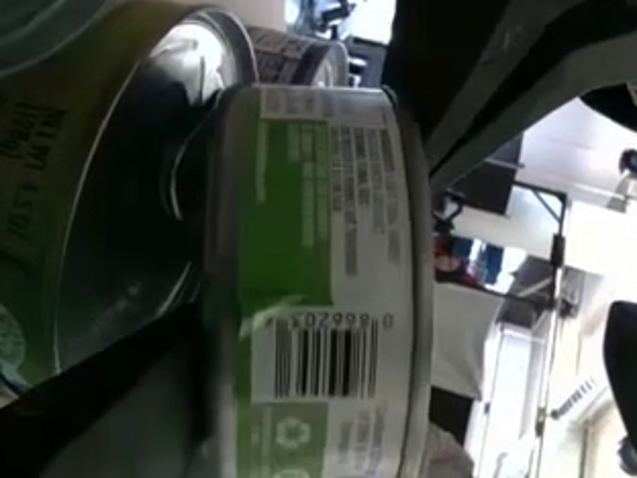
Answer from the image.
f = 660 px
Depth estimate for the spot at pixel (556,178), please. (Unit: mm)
~4398 mm

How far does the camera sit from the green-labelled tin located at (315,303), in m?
~0.093 m

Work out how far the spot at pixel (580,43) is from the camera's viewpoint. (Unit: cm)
~14.9 cm

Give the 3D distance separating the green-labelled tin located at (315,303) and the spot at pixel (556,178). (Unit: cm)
~461.6 cm

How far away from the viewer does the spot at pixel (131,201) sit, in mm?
~112 mm

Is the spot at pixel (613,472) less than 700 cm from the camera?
yes

